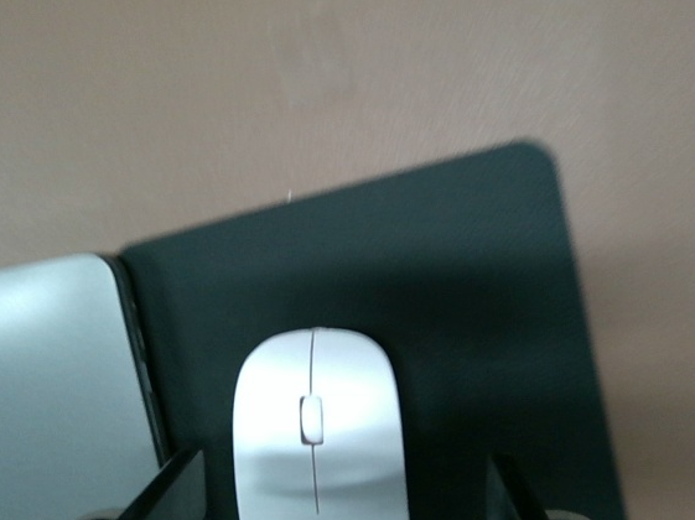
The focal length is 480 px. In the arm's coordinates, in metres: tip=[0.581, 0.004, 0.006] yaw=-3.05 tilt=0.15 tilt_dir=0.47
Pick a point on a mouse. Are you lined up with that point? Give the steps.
Mouse: at (317, 456)
Going straight down, the gripper lands at: (346, 464)
Offset right in the image ~ -0.007 m
Offset up in the image ~ 0.009 m
Image right, in the arm's axes = (cos(yaw), sin(yaw)) = (cos(-3.05), sin(-3.05)) = (-0.996, -0.091)
Image up, in the arm's axes = (-sin(yaw), cos(yaw)) = (0.091, -0.996)
Move = offset right * image right + offset up * image up = -0.007 * (-0.996, -0.091) + 0.009 * (0.091, -0.996) = (0.008, -0.008) m
Target = tip + move = (0.581, 0.004) + (0.008, -0.008) = (0.589, -0.004) m
Length of the move = sqrt(0.008**2 + (-0.008)**2) = 0.011 m
Lined up (within 0.02 m)? 0.011 < 0.02, so yes
